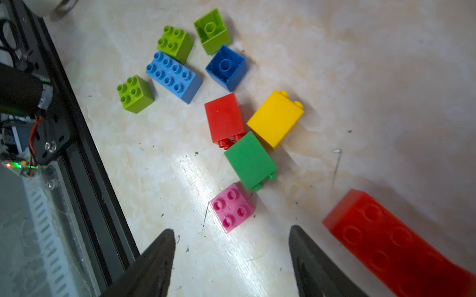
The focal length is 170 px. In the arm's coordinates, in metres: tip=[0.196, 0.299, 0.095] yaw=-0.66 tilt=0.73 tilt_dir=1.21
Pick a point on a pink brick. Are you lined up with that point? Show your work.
Pink brick: at (232, 205)
Where the gripper would land if lowered vertically: (249, 218)
Error right in the picture ~ -0.017 m
Error up in the picture ~ 0.010 m
Picture right, in the arm's axes = (cos(yaw), sin(yaw)) = (cos(-0.66), sin(-0.66)) = (0.790, -0.613)
Picture up, in the arm's axes = (-sin(yaw), cos(yaw)) = (0.613, 0.790)
Move = error right * picture right + error up * picture up = -0.017 * (0.790, -0.613) + 0.010 * (0.613, 0.790) = (-0.007, 0.018) m
New position = tip + move = (0.196, 0.299) + (-0.007, 0.018) = (0.189, 0.317) m
Distance to move = sqrt((-0.007)**2 + 0.018**2) = 0.019 m
Lined up (within 0.02 m)? 0.019 < 0.02, so yes
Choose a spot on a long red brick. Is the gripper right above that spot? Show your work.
Long red brick: at (386, 236)
Where the gripper would land if lowered vertically: (249, 218)
Error right in the picture ~ 0.082 m
Error up in the picture ~ 0.002 m
Picture right, in the arm's axes = (cos(yaw), sin(yaw)) = (cos(-0.66), sin(-0.66)) = (0.790, -0.613)
Picture up, in the arm's axes = (-sin(yaw), cos(yaw)) = (0.613, 0.790)
Move = error right * picture right + error up * picture up = 0.082 * (0.790, -0.613) + 0.002 * (0.613, 0.790) = (0.066, -0.049) m
New position = tip + move = (0.196, 0.299) + (0.066, -0.049) = (0.262, 0.250) m
Distance to move = sqrt(0.066**2 + (-0.049)**2) = 0.082 m
Lined up (within 0.02 m)? 0.082 >= 0.02, so no
